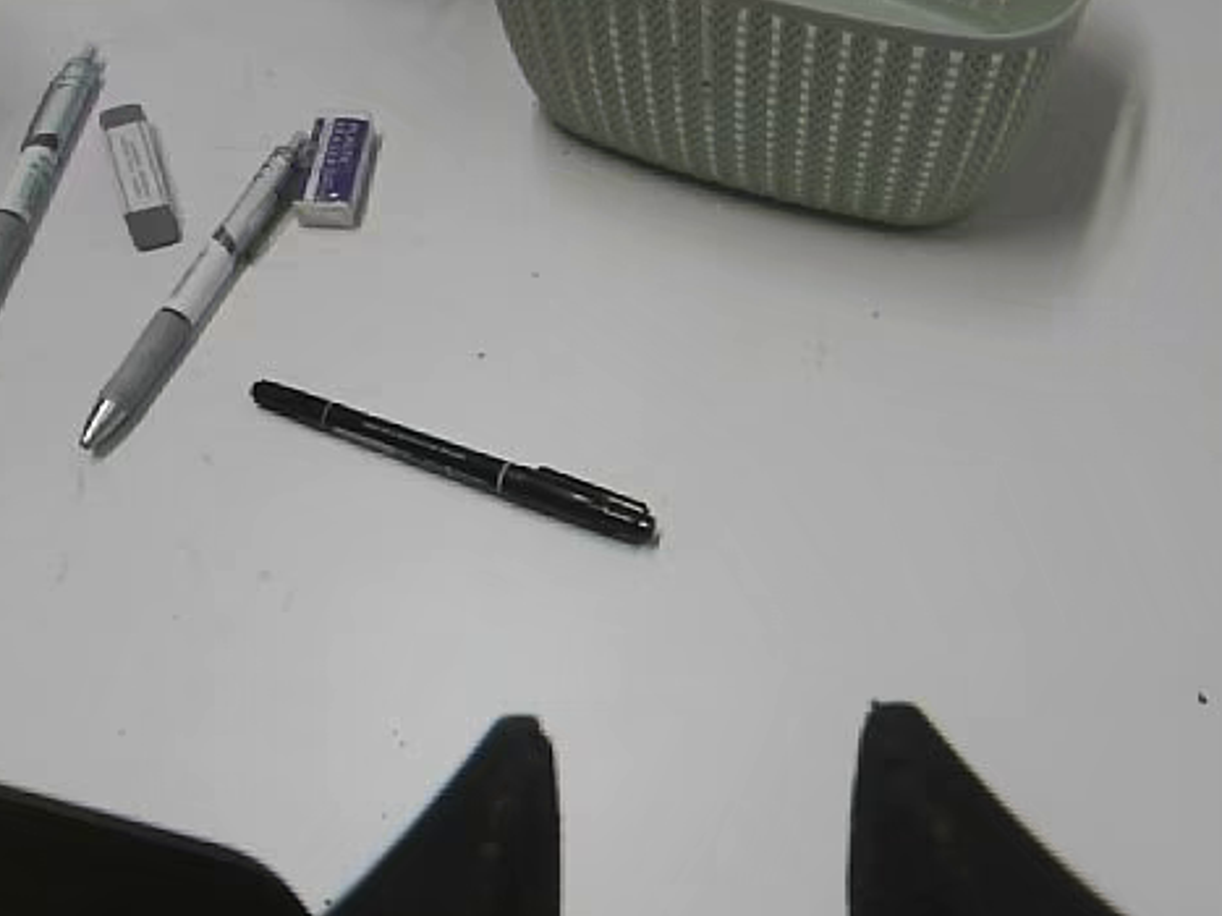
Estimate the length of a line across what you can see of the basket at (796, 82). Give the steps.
Actual size ≈ 17.5 cm
Edge pixels: (535, 95), (1040, 95)
Size in pixels = 1040 − 535 = 505 px
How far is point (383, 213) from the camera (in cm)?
45.1
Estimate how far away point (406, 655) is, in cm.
36.0
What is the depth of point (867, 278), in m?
0.436
